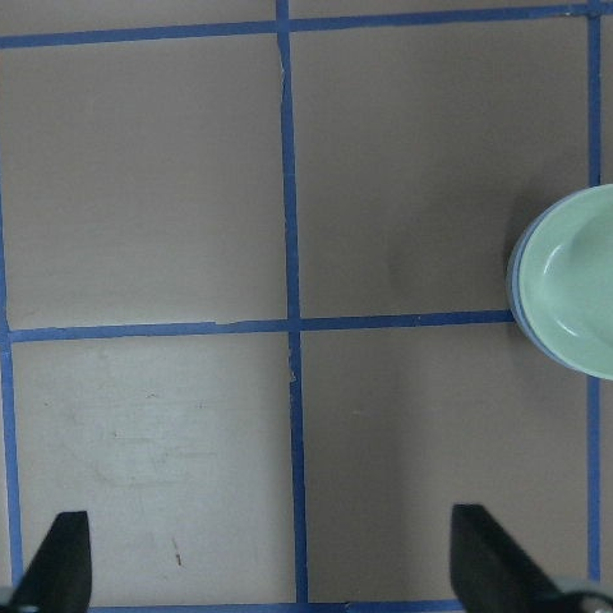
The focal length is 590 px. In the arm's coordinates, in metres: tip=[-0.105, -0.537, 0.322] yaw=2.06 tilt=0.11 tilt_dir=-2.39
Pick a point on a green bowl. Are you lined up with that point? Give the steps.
Green bowl: pixel (575, 281)
Going straight down, the gripper lands at: (251, 376)
Gap right in the picture ~ 0.255 m
Gap up in the picture ~ 0.070 m
Picture right, in the arm's axes = (cos(yaw), sin(yaw)) = (cos(2.06), sin(2.06)) = (-0.470, 0.883)
Picture up, in the arm's axes = (-sin(yaw), cos(yaw)) = (-0.883, -0.470)
Move = gap right * picture right + gap up * picture up = 0.255 * (-0.470, 0.883) + 0.070 * (-0.883, -0.470) = (-0.182, 0.192) m
Target = tip + move = (-0.105, -0.537) + (-0.182, 0.192) = (-0.287, -0.345) m
Length of the move = sqrt((-0.182)**2 + 0.192**2) = 0.265 m
Lined up (within 0.02 m)? 0.265 >= 0.02, so no
